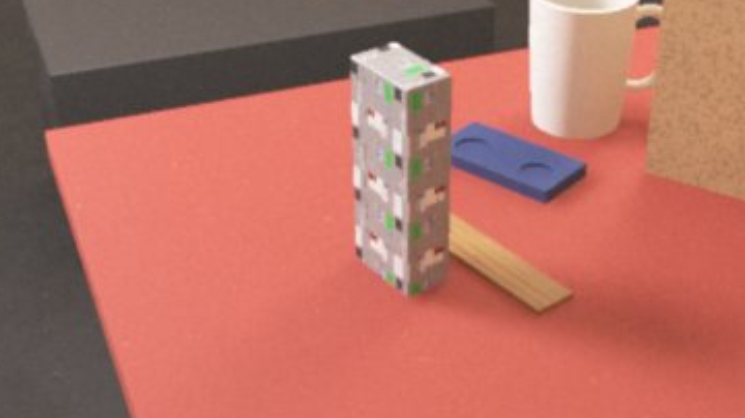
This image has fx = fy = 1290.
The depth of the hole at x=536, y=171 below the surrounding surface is 0.3 centimeters.
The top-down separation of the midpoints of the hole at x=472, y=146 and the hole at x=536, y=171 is 6.5 centimeters.
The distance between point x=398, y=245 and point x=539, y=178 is 18.4 centimeters.
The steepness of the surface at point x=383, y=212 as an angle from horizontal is 90 deg.
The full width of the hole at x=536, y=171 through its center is 2.8 centimeters.
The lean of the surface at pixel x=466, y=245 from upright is 89 deg.
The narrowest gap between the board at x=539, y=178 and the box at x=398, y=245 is 11.6 centimeters.
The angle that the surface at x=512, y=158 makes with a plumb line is 89 deg.
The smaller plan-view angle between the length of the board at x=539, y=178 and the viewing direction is 48 deg.
